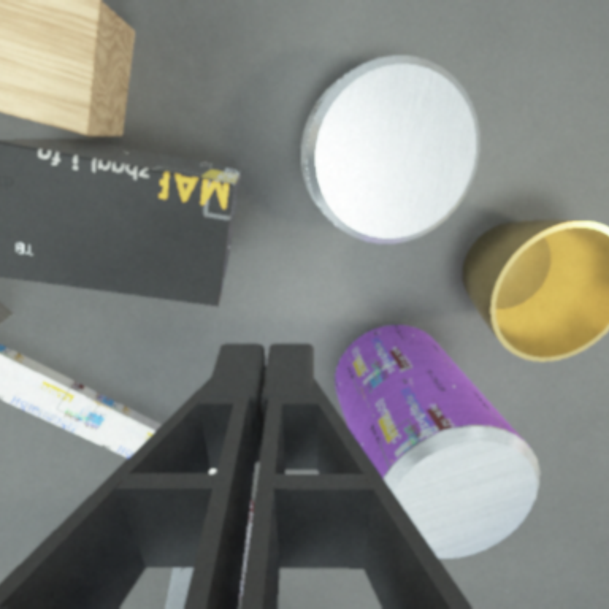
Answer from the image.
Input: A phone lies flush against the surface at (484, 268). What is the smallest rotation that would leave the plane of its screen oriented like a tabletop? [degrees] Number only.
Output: 80
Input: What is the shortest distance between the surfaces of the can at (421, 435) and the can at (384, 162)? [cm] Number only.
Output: 5.9
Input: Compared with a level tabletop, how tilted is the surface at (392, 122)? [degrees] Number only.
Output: 0
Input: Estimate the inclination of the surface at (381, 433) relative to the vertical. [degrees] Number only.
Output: 0
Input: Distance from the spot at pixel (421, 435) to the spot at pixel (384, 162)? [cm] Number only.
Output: 12.4
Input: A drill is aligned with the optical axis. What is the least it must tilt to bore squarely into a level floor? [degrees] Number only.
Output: 22
